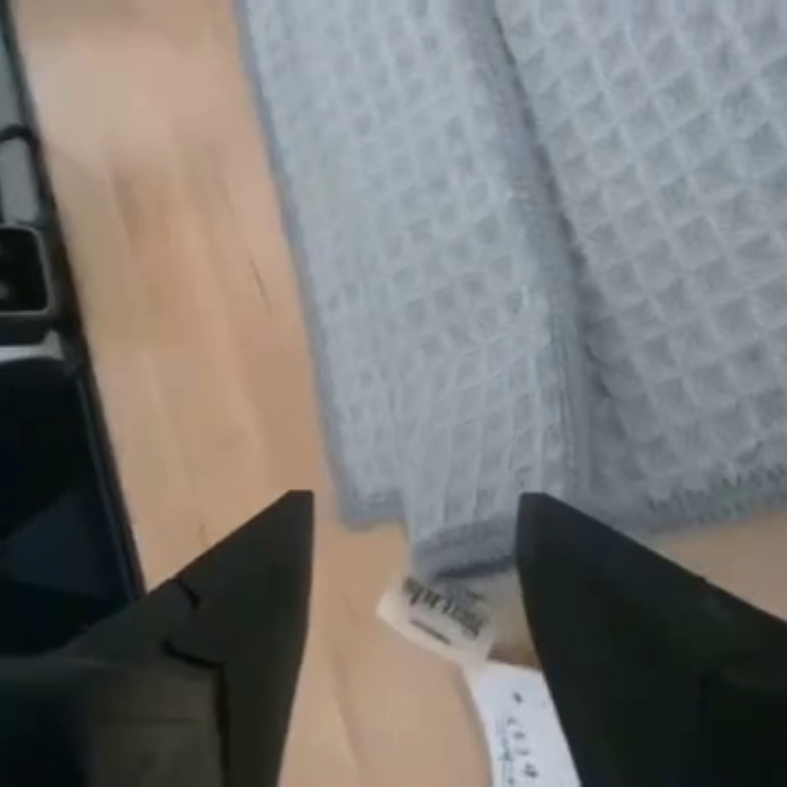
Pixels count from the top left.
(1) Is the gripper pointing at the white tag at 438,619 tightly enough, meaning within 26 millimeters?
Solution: no
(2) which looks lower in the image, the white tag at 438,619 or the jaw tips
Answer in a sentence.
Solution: The white tag at 438,619 is lower in the image.
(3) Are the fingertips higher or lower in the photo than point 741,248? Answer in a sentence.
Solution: The fingertips are lower in the photo.
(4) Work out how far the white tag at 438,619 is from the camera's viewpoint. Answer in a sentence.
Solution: That's 164 millimeters.
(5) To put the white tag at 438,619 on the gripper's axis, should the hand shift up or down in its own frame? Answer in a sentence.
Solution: You'd move down.
